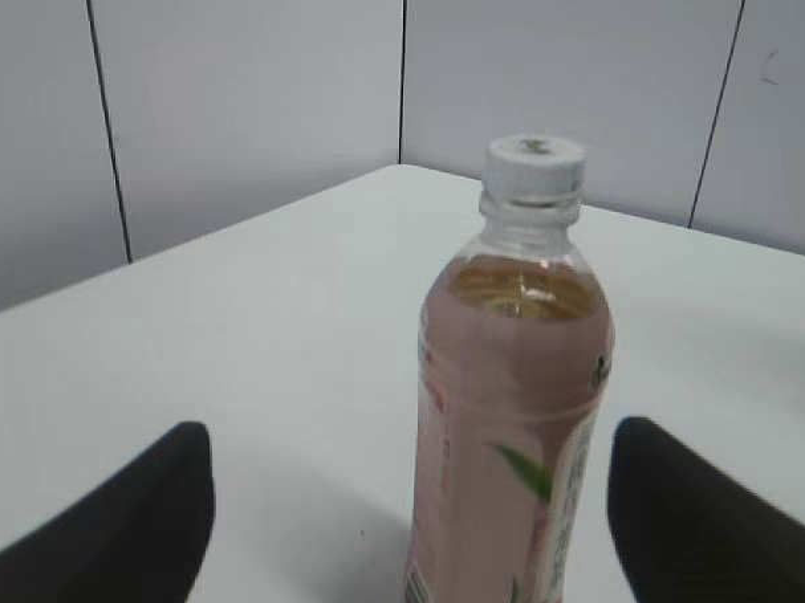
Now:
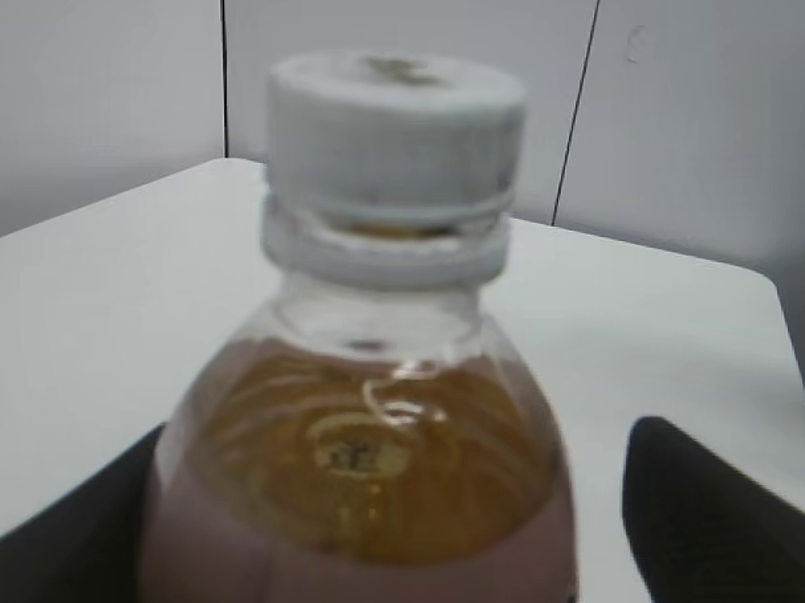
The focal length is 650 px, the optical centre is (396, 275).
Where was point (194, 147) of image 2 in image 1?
[375, 155]
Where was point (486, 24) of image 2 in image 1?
[632, 51]
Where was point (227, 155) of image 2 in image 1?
[400, 162]
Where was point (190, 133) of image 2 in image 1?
[373, 143]
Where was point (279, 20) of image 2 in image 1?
[451, 50]
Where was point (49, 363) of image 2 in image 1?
[288, 308]
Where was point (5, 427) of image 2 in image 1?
[267, 344]
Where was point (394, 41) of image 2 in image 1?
[549, 66]
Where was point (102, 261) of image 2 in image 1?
[314, 242]
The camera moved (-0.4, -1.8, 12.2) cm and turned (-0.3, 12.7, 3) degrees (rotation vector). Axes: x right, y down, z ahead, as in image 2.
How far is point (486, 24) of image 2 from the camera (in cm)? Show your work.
Same point in image 1: (632, 51)
Lens distortion: small
With the camera's turn undone = (632, 51) rotated by (0.3, -12.7, -3) degrees = (468, 51)
Shift in y = 51 − 24 = 27 px
Pixels from centre = 51 − 275 = -224 px
Depth = (focal length × move down − pixels from centre × move ahead) / shift = (650 × (-1.8) − (-224) × 12.2) / 27 = (-1170 − (-2732.8)) / 27 = 1562.8 / 27 = 57.9 cm
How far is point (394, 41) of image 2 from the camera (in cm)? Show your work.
Same point in image 1: (549, 66)
Lens distortion: small
With the camera's turn undone = (549, 66) rotated by (0.3, -12.7, -3) degrees = (392, 64)
Shift in y = 64 − 41 = 23 px
Pixels from centre = 64 − 275 = -211 px
Depth = (focal length × move down − pixels from centre × move ahead) / shift = (650 × (-1.8) − (-211) × 12.2) / 23 = (-1170 − (-2574.2)) / 23 = 1404.2 / 23 = 61.1 cm
